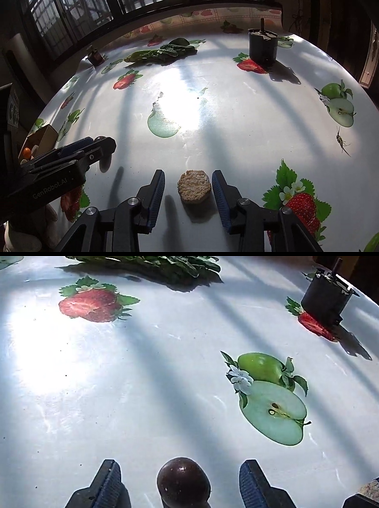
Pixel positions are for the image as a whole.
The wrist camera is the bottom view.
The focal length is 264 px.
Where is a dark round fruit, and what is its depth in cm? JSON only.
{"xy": [184, 483], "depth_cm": 10.8}
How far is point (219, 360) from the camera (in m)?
0.20
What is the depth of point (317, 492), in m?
0.14
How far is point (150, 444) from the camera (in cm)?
13.9
